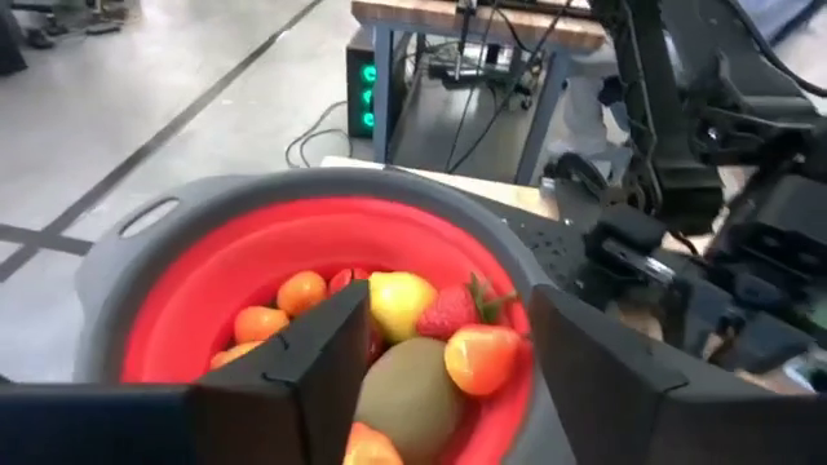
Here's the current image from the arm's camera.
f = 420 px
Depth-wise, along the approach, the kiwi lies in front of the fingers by 1.8 in.
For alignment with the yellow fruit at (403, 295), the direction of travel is left.
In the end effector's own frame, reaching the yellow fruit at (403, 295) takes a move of 0.7 in left, 2.1 in down and 4.3 in forward.
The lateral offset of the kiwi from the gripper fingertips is 0.5 in left.
